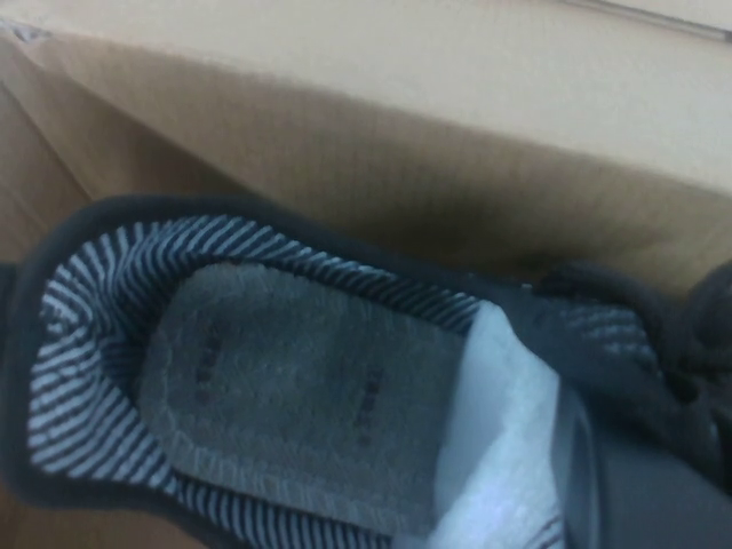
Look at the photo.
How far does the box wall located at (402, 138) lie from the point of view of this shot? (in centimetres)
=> I'd estimate 16.0 centimetres.
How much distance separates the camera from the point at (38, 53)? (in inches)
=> Its depth is about 6.6 inches.
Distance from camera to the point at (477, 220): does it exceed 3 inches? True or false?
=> True
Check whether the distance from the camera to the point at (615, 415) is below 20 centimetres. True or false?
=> True
